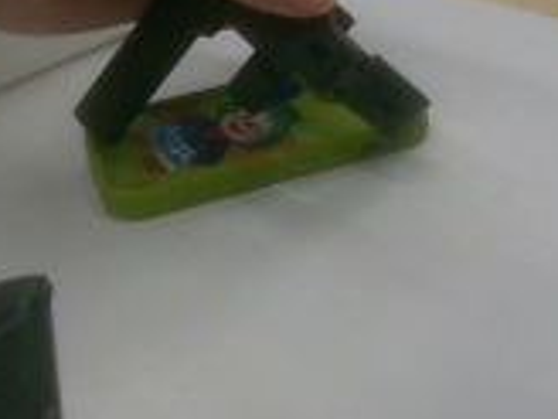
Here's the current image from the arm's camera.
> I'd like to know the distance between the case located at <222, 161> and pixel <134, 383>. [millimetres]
113 millimetres
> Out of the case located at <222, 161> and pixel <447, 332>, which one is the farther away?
the case located at <222, 161>
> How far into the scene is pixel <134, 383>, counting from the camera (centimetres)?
24.0 centimetres
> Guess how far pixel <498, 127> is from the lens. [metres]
0.348 metres
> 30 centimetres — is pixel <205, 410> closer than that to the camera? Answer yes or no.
yes
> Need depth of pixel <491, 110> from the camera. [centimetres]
35.9 centimetres
